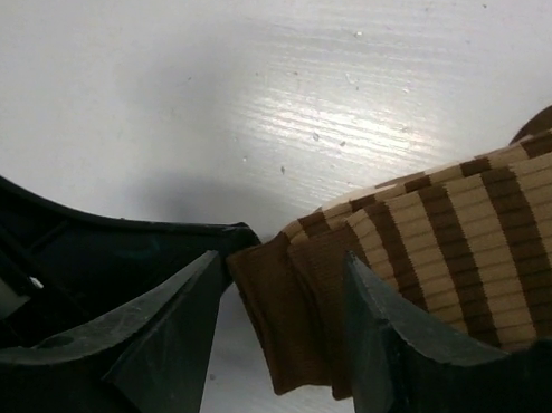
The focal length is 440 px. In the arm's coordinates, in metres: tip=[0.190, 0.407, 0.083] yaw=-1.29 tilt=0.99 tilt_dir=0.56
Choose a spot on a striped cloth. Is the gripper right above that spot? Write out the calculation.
Striped cloth: pixel (513, 241)
Spot straight below the gripper: (318, 259)
Gap right in the picture ≈ 0.075 m
Gap up in the picture ≈ 0.008 m
Picture right, in the arm's axes = (cos(yaw), sin(yaw)) = (cos(-1.29), sin(-1.29)) = (0.277, -0.961)
Picture up, in the arm's axes = (-sin(yaw), cos(yaw)) = (0.961, 0.277)
Move = gap right × picture right + gap up × picture up = 0.075 × (0.277, -0.961) + 0.008 × (0.961, 0.277) = (0.028, -0.070) m
Goal = tip + move = (0.190, 0.407) + (0.028, -0.070) = (0.218, 0.337) m
Length of the move = √(0.028² + (-0.070)²) = 0.075 m
Lined up (within 0.02 m)? 0.075 ≥ 0.02, so no
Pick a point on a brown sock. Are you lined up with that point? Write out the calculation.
Brown sock: pixel (287, 322)
Spot straight below the gripper: (318, 259)
Gap right in the picture ≈ -0.014 m
Gap up in the picture ≈ -0.028 m
Picture right, in the arm's axes = (cos(yaw), sin(yaw)) = (cos(-1.29), sin(-1.29)) = (0.277, -0.961)
Picture up, in the arm's axes = (-sin(yaw), cos(yaw)) = (0.961, 0.277)
Move = gap right × picture right + gap up × picture up = -0.014 × (0.277, -0.961) + (-0.028) × (0.961, 0.277) = (-0.031, 0.006) m
Goal = tip + move = (0.190, 0.407) + (-0.031, 0.006) = (0.159, 0.413) m
Length of the move = √((-0.031)² + 0.006²) = 0.032 m
Lined up (within 0.02 m)? 0.032 ≥ 0.02, so no
